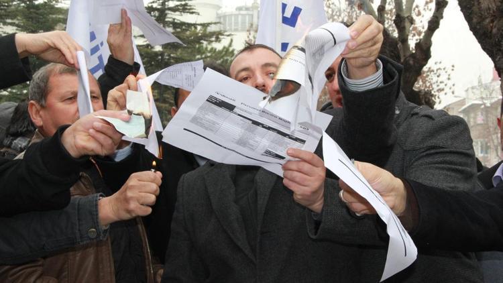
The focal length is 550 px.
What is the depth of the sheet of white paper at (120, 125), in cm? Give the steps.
Edge pixels: (99, 118), (143, 117)
Real span: about 16.5 cm
Span in pixels = sqrt((143 - 99)^2 + (118 - 117)^2) = 44 px
Depth = focal length * real span / span in pixels = 550 * 16.5 / 44 = 206.2 cm
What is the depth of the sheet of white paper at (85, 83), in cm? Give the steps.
Edge pixels: (78, 51), (86, 114)
Real span: about 26.4 cm
Span in pixels = sqrt((86 - 78)^2 + (114 - 51)^2) = 64 px
Depth = focal length * real span / span in pixels = 550 * 26.4 / 64 = 226.9 cm
